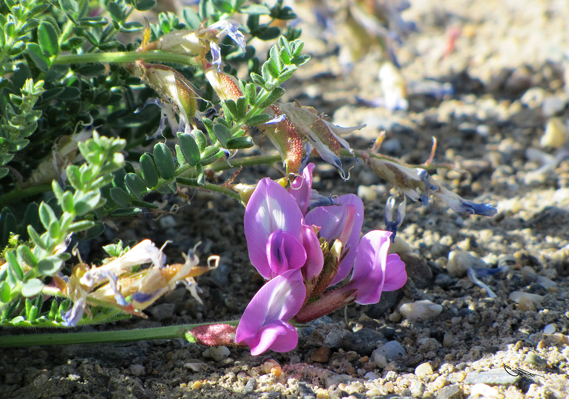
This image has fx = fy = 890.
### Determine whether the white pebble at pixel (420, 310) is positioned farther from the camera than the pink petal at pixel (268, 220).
yep

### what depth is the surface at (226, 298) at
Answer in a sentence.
The surface at (226, 298) lies at roughly 19.0 cm from the camera.

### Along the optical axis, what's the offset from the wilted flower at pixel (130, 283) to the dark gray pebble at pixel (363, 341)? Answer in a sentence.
Behind the wilted flower at pixel (130, 283), at a greater camera distance, sits the dark gray pebble at pixel (363, 341), by 3.2 cm.

